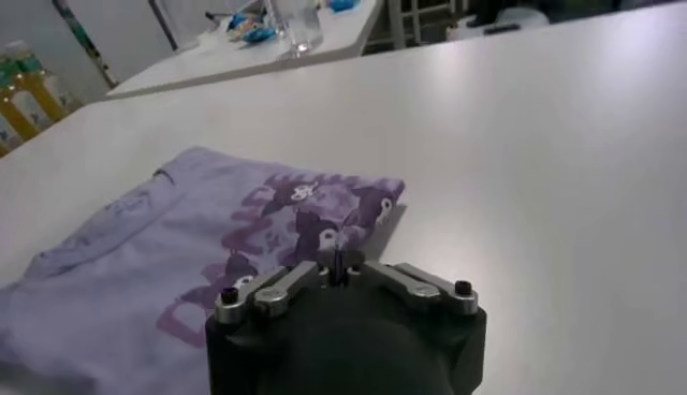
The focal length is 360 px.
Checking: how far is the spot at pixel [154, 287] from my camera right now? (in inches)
From where the picture was taken, the spot at pixel [154, 287] is about 10.4 in away.
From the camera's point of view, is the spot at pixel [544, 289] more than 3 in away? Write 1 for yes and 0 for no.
1
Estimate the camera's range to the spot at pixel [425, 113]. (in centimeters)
The spot at pixel [425, 113] appears at a camera distance of 38.8 cm.
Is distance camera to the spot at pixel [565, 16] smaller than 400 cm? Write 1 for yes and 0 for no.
1
